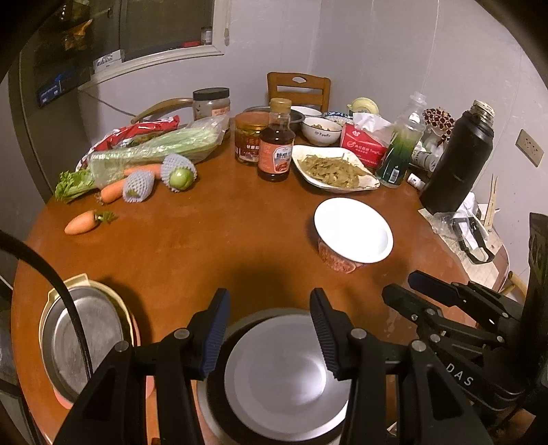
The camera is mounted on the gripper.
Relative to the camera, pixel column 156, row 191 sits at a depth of 14 inches.
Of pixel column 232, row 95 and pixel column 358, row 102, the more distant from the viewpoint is pixel column 232, row 95.
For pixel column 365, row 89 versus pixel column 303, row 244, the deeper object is pixel column 365, row 89.
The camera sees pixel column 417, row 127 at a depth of 12 inches.
